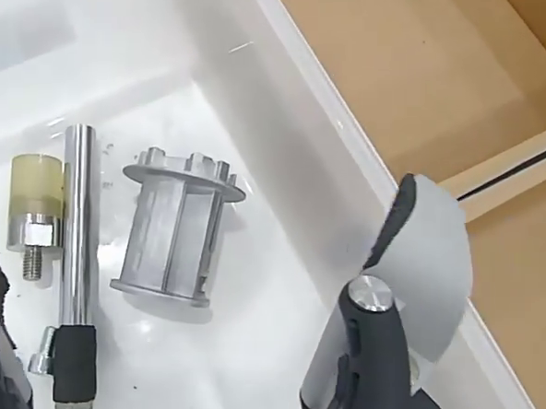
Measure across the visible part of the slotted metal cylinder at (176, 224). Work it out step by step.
True span ≈ 6.5 cm
Edges: (161, 295), (191, 154)
Apparent span = √((191 - 161)² + (295 - 154)²) = 144 px
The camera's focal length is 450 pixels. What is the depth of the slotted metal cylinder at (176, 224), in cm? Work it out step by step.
Depth = focal length · true span / apparent span = 450 · 6.5 / 144 = 20.3 cm
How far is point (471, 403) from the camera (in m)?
0.142
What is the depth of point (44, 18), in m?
0.188
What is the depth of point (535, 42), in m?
0.280
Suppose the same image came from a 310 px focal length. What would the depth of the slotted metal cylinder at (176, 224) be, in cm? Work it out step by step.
Depth = focal length · true span / apparent span = 310 · 6.5 / 144 = 14.0 cm
